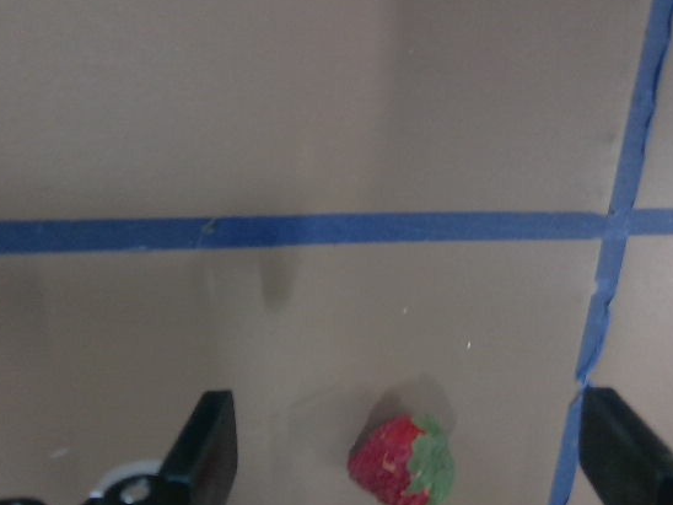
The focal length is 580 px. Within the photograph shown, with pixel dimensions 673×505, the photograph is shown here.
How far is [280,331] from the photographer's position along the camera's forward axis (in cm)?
18.9

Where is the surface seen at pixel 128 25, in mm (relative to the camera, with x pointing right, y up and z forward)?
(-54, 59, 153)

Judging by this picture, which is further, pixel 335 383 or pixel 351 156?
pixel 335 383

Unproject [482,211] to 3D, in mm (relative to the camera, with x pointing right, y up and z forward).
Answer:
(48, 13, 187)

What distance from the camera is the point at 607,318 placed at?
8.26 inches

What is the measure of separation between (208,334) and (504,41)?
128mm

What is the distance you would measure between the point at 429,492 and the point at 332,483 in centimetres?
4.3

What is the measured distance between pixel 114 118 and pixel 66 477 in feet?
0.39

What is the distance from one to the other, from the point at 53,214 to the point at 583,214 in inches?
6.56

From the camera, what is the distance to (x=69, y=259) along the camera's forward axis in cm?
17.0

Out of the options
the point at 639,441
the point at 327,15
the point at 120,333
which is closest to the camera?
the point at 639,441

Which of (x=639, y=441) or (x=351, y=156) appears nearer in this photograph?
(x=639, y=441)

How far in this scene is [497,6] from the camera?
166mm

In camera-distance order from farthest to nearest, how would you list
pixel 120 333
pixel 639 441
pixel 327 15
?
1. pixel 120 333
2. pixel 327 15
3. pixel 639 441

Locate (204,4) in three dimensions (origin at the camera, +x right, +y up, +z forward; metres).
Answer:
(-0.035, 0.065, 0.154)

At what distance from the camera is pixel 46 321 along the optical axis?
17.5 centimetres

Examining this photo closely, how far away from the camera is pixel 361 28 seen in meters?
0.16

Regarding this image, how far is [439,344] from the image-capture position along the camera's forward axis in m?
0.20

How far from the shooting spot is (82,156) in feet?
0.53

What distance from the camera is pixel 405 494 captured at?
0.605 ft

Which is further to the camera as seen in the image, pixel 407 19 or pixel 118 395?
pixel 118 395

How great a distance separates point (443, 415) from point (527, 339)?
4.2cm

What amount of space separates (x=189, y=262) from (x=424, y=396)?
3.79 inches
